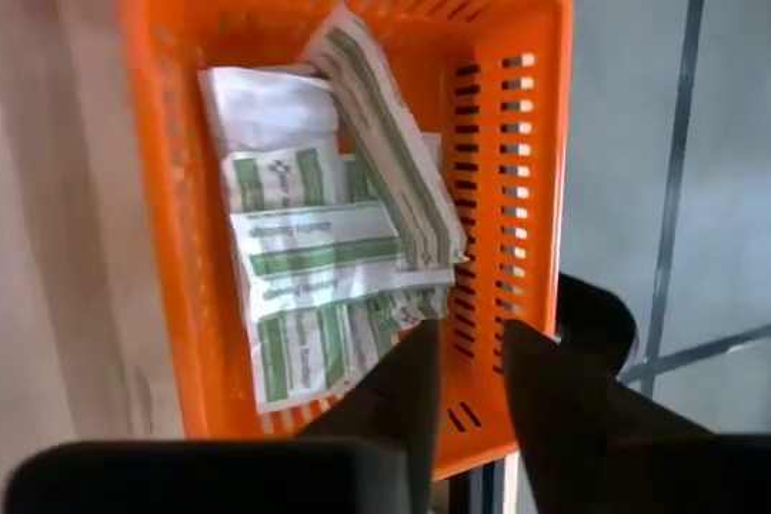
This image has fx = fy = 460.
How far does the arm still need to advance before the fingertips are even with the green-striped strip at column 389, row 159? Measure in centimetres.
5.9 cm
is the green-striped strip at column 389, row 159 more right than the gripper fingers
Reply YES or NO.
NO
